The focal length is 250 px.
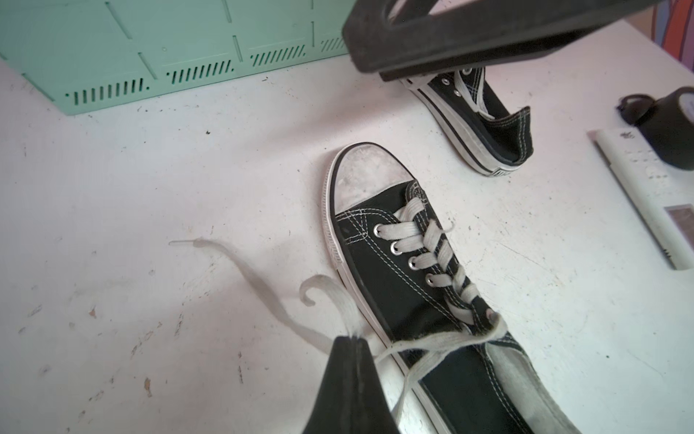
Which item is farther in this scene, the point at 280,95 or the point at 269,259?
the point at 280,95

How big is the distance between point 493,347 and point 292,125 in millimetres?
236

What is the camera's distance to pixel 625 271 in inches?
8.86

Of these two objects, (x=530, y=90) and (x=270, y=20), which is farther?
(x=530, y=90)

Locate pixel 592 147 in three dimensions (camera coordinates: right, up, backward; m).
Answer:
(0.290, 0.077, -0.283)

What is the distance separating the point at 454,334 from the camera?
5.41 inches

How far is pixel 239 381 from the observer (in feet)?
0.539

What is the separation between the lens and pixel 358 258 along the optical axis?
17.6 cm

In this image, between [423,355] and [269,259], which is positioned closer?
[423,355]

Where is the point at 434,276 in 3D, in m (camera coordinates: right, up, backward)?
(0.058, -0.036, -0.160)

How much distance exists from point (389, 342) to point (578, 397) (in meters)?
0.152

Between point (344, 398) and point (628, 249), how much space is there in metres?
0.323

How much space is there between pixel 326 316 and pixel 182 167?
174 mm

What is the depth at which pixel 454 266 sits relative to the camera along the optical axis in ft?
0.499

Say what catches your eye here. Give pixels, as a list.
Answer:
- white lace [446, 343]

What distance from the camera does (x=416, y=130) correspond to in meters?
0.263

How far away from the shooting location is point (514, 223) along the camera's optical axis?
23.2 centimetres

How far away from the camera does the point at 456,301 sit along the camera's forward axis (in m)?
0.148
